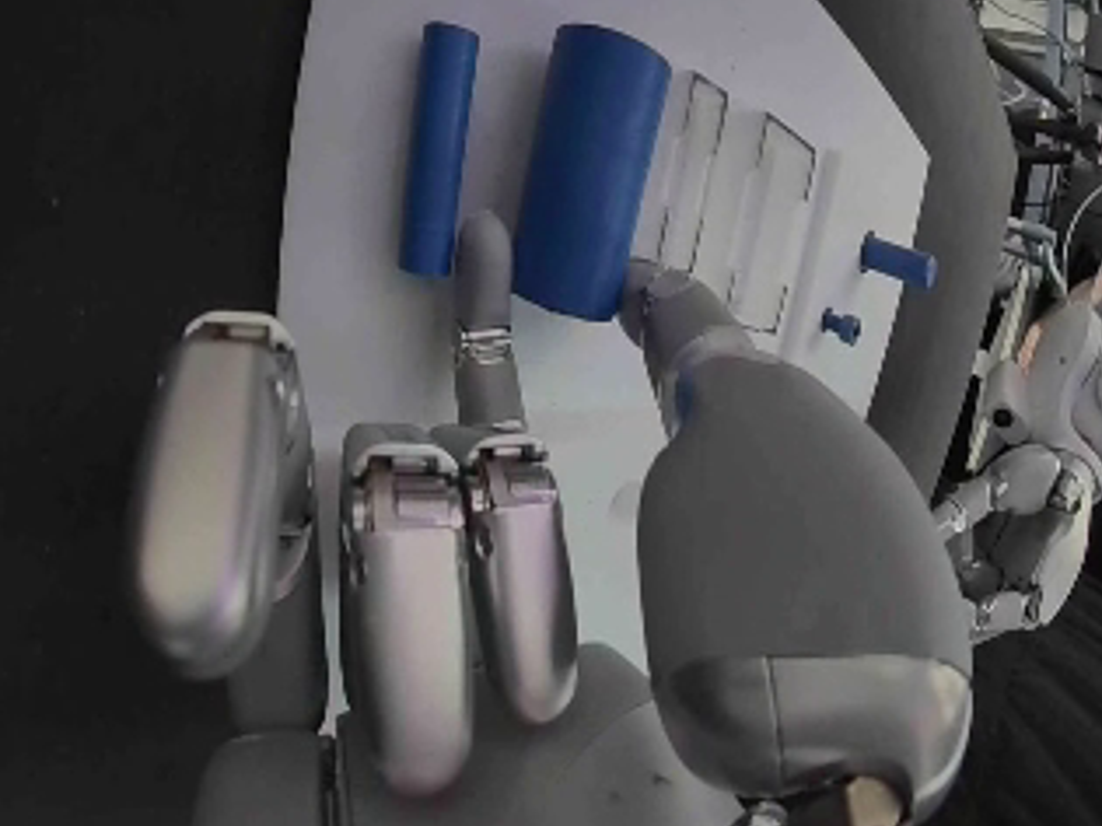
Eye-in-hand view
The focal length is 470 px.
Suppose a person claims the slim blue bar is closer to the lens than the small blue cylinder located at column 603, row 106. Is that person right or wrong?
Wrong
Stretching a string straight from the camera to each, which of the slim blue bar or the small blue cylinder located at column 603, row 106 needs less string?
The small blue cylinder
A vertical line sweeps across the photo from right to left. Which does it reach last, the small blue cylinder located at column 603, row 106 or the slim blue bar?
The small blue cylinder
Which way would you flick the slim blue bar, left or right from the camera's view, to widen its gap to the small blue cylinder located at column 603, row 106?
Right
